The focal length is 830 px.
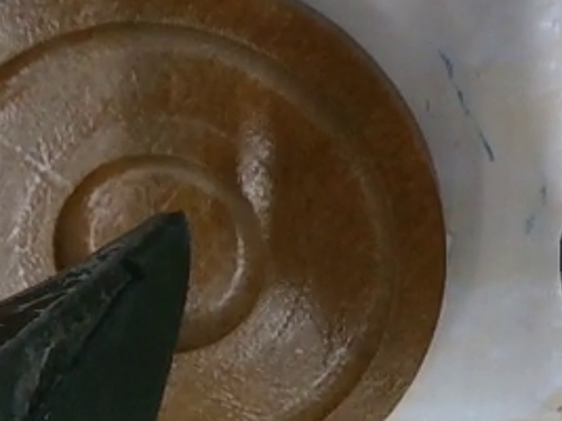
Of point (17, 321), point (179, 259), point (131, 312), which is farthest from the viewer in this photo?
point (179, 259)

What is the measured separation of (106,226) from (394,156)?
5.8 cm

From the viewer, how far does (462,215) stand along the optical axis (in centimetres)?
16.4

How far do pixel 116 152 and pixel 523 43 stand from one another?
0.08 m

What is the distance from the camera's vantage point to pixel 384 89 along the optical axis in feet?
0.48

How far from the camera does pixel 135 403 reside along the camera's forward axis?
0.12 metres

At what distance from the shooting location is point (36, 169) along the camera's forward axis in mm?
164

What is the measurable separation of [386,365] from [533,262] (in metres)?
0.04

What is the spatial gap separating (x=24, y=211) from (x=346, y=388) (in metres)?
0.07

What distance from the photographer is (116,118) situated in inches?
6.18

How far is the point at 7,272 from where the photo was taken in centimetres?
17.3

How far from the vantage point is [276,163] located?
15.6cm

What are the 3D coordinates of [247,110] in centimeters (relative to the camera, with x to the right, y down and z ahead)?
(-0.6, -1.9, 15.3)

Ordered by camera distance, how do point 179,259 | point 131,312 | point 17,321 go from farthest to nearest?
1. point 179,259
2. point 131,312
3. point 17,321

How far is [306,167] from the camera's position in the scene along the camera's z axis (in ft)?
0.51

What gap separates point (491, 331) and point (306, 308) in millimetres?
40

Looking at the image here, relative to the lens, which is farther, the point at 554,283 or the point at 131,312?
the point at 554,283

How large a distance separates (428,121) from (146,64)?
5.4 centimetres

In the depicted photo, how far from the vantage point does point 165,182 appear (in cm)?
16.1

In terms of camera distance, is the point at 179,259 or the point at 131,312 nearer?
the point at 131,312

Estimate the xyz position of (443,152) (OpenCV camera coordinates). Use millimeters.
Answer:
(32, -11, 160)

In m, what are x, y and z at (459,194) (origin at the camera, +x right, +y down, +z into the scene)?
(0.036, -0.003, 0.163)
